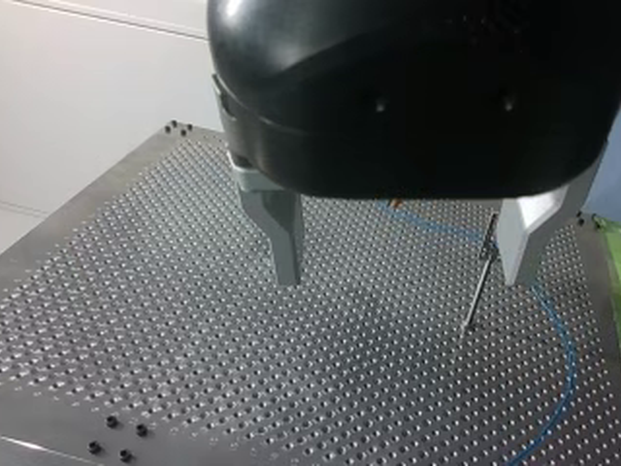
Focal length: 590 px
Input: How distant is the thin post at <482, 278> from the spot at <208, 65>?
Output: 111.8 centimeters
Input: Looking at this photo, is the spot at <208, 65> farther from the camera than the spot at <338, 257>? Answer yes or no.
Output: Yes
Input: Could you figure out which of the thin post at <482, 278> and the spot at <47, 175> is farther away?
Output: The spot at <47, 175>
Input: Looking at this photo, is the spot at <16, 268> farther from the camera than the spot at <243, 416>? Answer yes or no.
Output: Yes
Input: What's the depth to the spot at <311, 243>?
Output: 86.7 centimeters
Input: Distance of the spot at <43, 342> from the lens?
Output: 65.2 centimeters
